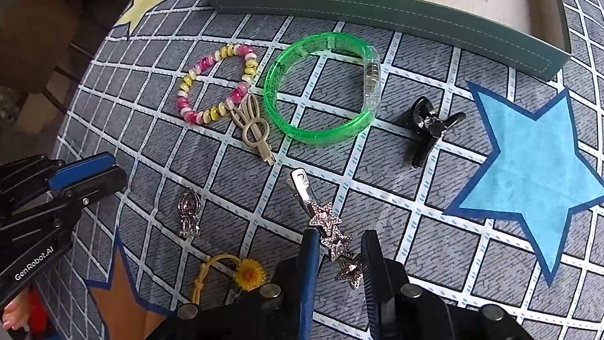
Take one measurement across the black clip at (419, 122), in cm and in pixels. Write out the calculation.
Physical size ≈ 2.2 cm
Endpoints: (407, 111), (438, 139)
Size in the image = √((438 - 407)² + (139 - 111)²) = 42 px
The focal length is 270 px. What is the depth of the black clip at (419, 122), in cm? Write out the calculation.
Depth = focal length · physical size / size in the image = 270 · 2.2 / 42 = 14.1 cm
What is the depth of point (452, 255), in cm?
13.7
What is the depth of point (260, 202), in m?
0.160
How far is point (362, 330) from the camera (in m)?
0.134
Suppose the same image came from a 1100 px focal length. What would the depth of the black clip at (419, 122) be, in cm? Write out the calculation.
Depth = focal length · physical size / size in the image = 1100 · 2.2 / 42 = 57.6 cm
